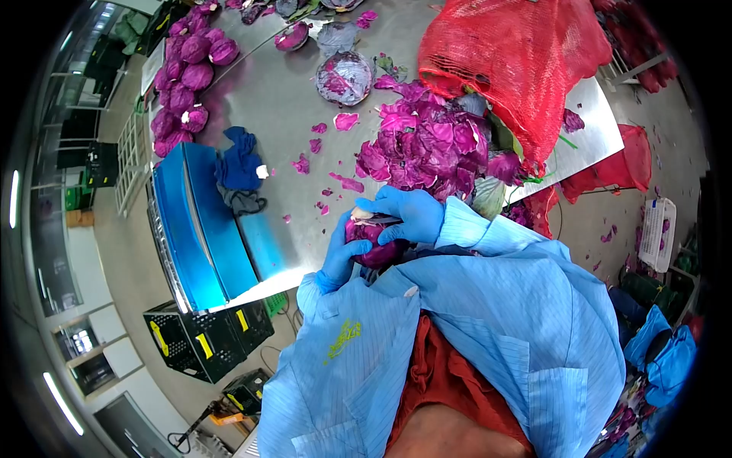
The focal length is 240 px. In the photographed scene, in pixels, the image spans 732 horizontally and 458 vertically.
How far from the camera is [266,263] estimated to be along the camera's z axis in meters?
0.664

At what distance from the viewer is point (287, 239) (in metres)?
0.631

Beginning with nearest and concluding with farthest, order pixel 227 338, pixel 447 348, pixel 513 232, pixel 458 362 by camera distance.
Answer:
pixel 458 362, pixel 447 348, pixel 513 232, pixel 227 338

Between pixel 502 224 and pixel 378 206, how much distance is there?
200mm

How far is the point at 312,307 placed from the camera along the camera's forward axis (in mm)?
387

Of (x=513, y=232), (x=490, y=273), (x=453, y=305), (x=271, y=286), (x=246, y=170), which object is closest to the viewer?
(x=453, y=305)

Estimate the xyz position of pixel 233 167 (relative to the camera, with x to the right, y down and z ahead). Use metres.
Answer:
(-0.366, -0.187, 0.605)

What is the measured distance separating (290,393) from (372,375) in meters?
0.102

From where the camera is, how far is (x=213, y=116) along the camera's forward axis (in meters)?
0.655

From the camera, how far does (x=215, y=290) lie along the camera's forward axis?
1.710 feet

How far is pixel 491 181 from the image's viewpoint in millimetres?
487

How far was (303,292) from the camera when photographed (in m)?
0.409

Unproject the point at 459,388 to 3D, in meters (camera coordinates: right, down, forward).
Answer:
(0.084, 0.131, 0.148)

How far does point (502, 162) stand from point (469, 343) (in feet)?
1.396

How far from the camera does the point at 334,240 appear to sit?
1.358 ft

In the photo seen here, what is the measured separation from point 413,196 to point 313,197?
332mm

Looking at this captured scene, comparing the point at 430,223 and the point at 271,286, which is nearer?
the point at 430,223

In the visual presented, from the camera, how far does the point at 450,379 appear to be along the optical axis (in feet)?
0.520

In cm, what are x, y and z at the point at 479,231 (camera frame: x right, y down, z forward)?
(18.2, 0.1, 31.8)

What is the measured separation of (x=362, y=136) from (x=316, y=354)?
0.483 metres

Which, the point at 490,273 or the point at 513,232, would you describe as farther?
the point at 513,232

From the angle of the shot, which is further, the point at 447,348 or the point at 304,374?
the point at 304,374

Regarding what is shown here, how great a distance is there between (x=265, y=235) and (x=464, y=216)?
54.2cm
